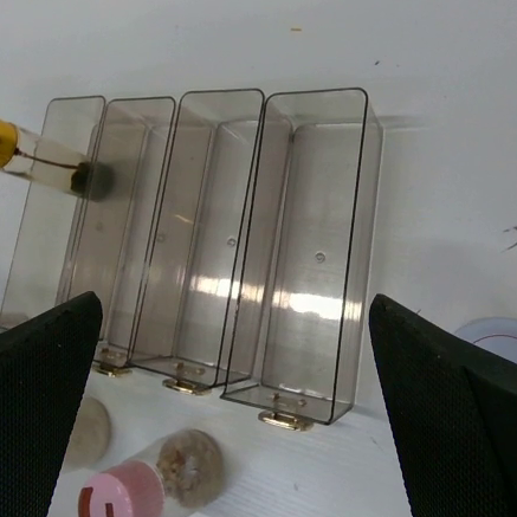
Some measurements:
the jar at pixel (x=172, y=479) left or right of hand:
Left
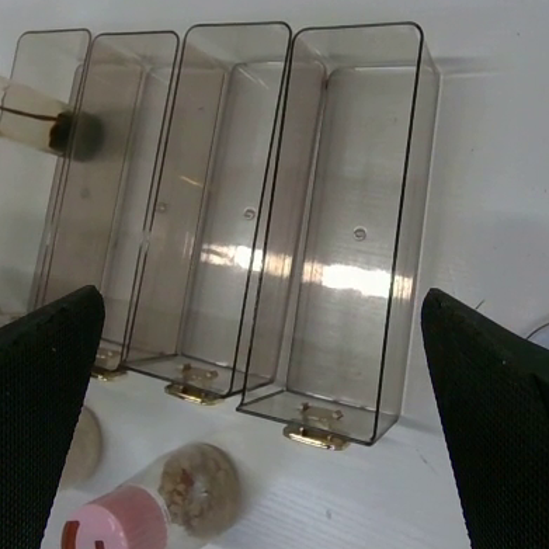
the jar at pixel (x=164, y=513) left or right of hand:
Left
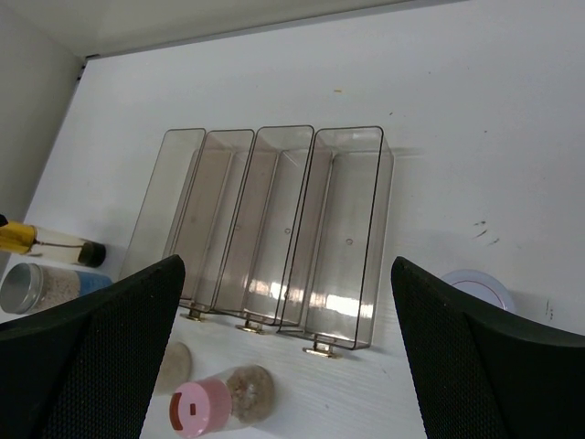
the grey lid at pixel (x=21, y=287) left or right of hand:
Left
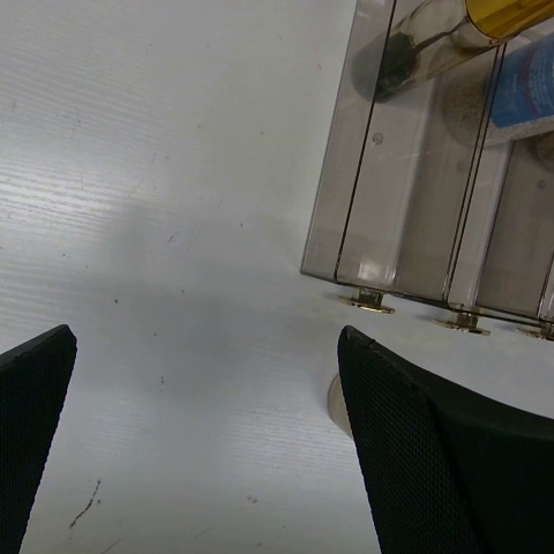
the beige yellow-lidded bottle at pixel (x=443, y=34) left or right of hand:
Right
